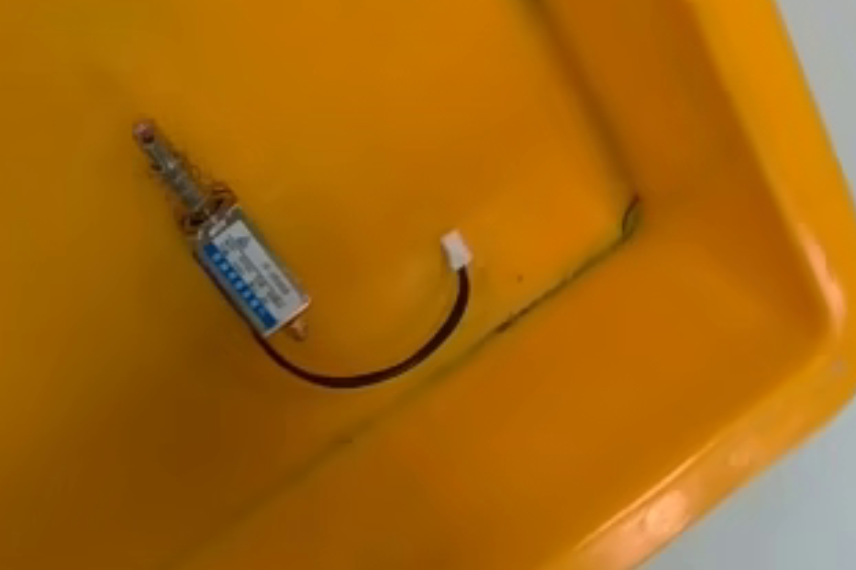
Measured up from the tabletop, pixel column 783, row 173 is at 7cm.
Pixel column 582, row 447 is 5cm above the tabletop.
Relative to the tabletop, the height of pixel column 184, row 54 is 0cm.
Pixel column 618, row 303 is 2cm above the tabletop.
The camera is 23cm above the tabletop.
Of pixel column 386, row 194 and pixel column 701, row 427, pixel column 701, row 427 is higher.
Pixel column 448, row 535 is 5cm above the tabletop.
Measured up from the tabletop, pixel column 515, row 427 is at 3cm.
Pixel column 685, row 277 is 3cm above the tabletop.
